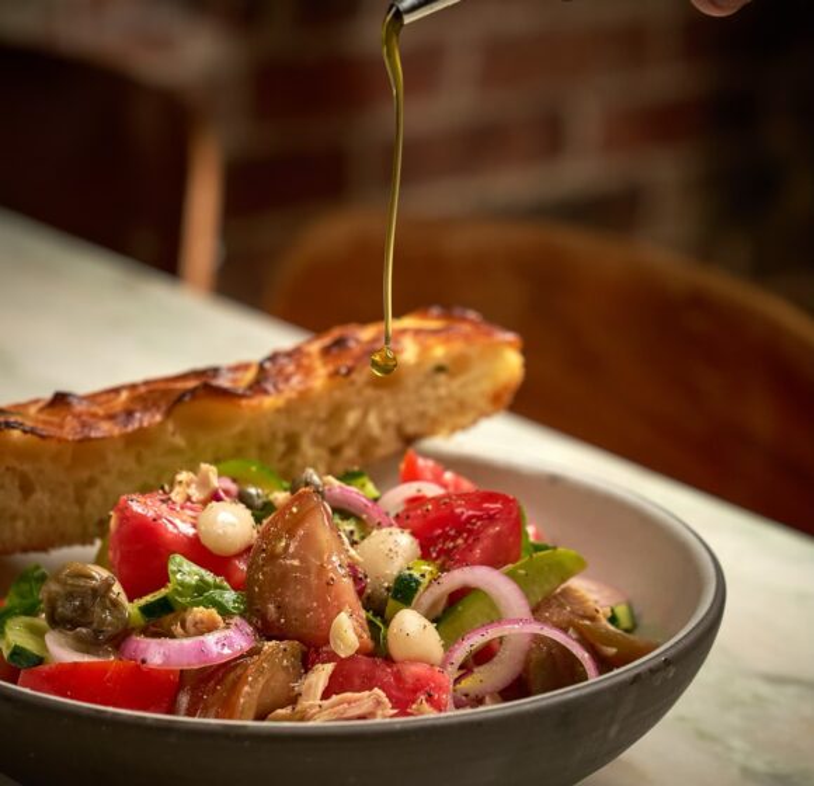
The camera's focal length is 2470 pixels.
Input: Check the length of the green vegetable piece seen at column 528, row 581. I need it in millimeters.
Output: 48
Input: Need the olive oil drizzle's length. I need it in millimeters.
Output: 107
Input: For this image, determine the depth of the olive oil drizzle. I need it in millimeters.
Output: 719
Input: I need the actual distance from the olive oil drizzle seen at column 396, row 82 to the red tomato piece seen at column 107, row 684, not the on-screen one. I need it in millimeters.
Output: 192
